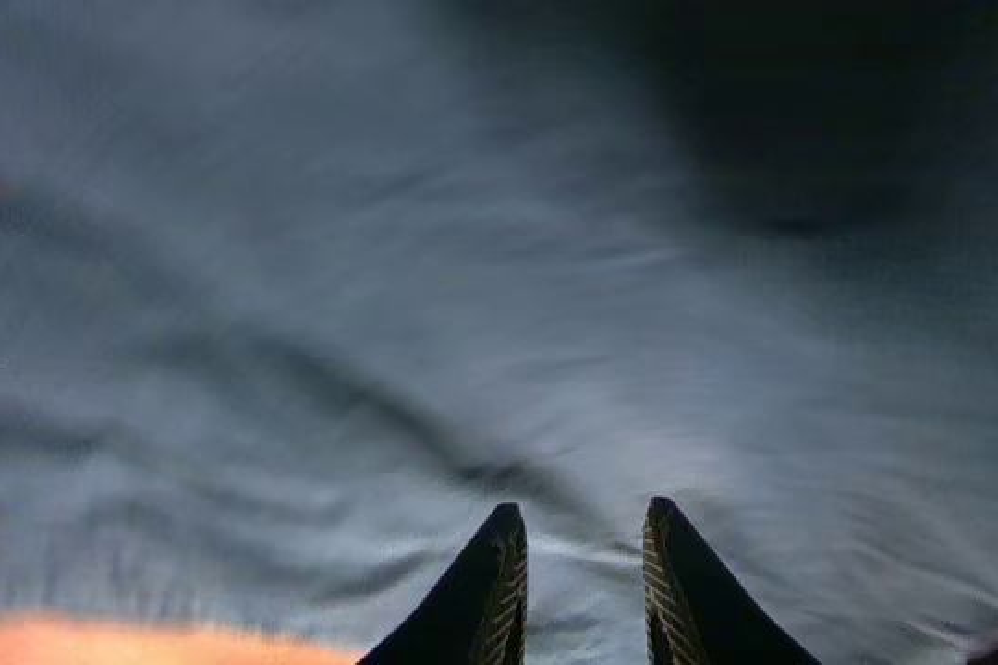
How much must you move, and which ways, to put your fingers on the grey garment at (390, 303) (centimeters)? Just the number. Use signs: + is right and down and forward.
(-4.8, -1.5, +6.7)
